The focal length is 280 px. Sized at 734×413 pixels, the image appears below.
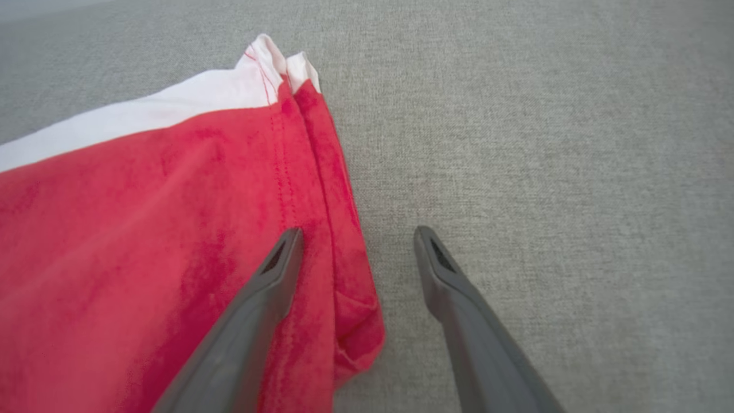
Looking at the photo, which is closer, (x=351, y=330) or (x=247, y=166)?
(x=351, y=330)

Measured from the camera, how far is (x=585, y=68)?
0.439 feet

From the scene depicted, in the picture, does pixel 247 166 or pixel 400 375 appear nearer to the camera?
pixel 400 375

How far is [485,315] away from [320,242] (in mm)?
67

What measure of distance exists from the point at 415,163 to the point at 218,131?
95mm

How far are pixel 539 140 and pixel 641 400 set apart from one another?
10.4 cm

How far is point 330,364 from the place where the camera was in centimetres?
9.6

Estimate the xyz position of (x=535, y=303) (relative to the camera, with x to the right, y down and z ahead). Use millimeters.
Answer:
(61, 27, 101)

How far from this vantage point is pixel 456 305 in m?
0.074

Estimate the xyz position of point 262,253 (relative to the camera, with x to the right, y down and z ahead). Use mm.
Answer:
(-42, 10, 113)

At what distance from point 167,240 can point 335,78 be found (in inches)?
4.26

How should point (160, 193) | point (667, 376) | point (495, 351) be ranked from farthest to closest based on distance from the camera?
point (160, 193)
point (667, 376)
point (495, 351)

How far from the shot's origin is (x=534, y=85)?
0.131 metres

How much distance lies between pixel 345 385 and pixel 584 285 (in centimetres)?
9.5

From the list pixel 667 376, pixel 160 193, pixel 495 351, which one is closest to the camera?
pixel 495 351

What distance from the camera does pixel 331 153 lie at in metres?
0.128

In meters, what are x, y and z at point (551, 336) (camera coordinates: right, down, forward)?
(0.065, 0.039, 0.097)

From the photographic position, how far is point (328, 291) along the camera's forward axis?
10.5 centimetres

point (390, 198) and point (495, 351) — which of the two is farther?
point (390, 198)

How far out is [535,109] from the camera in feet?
0.416

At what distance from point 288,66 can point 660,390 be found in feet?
0.684

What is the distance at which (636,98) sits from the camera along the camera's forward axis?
0.413 ft

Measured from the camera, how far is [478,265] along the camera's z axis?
0.106 m
